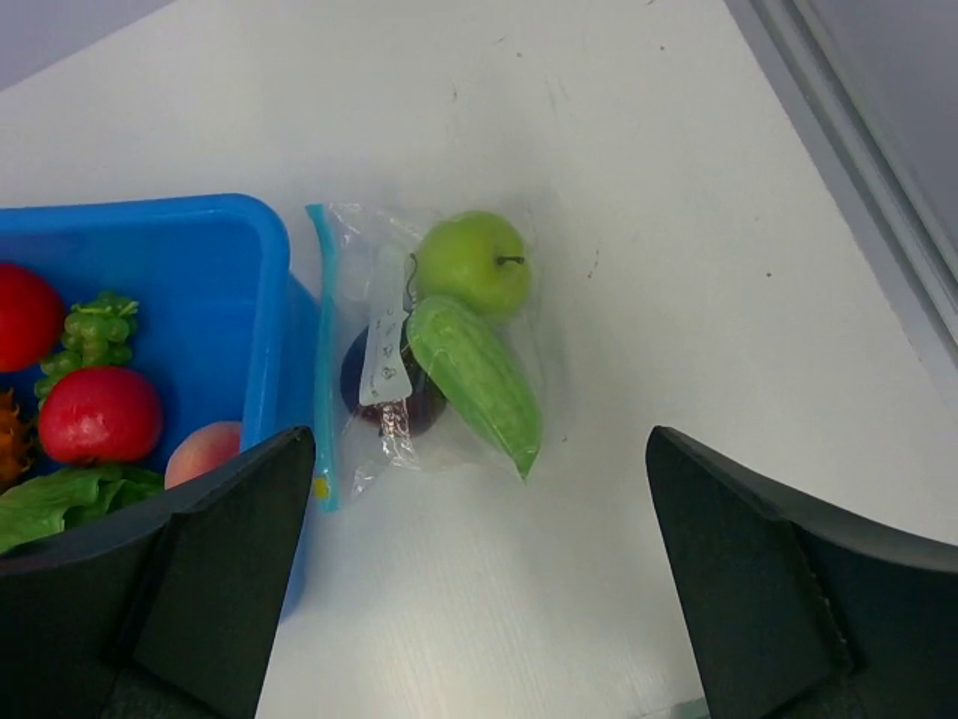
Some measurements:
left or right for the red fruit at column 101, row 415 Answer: left
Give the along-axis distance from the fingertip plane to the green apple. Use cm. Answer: ~21.1 centimeters
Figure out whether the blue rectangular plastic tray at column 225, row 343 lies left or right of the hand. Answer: left
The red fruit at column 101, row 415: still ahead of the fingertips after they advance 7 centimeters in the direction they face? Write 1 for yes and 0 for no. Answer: 1
